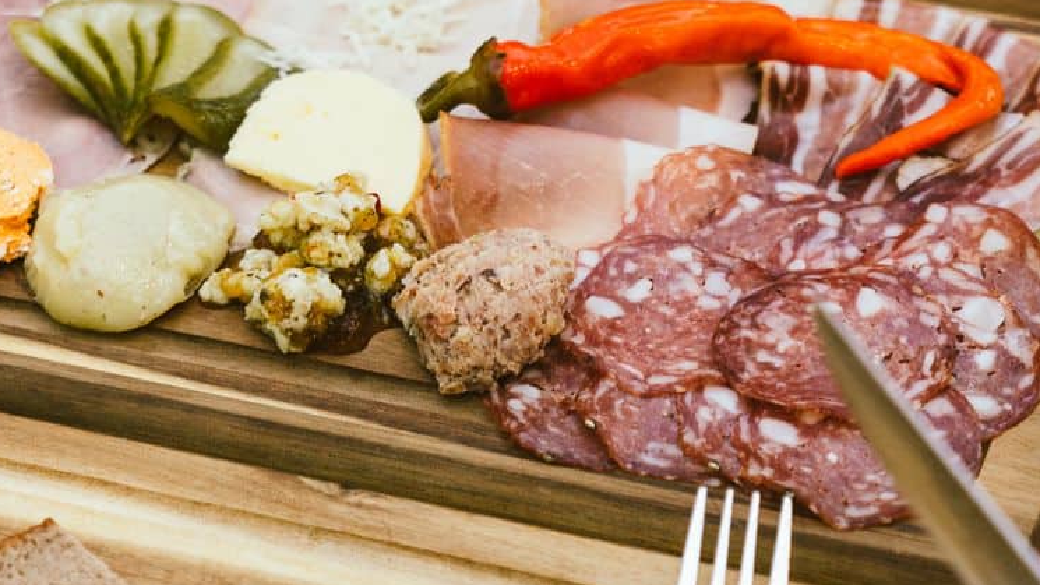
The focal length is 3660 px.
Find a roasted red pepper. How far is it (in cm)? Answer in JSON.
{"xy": [723, 42], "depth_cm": 100.1}
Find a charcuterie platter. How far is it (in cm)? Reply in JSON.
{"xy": [464, 194], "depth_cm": 96.5}
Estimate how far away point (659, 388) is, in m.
0.909
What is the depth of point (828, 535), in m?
0.887
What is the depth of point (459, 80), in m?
0.998
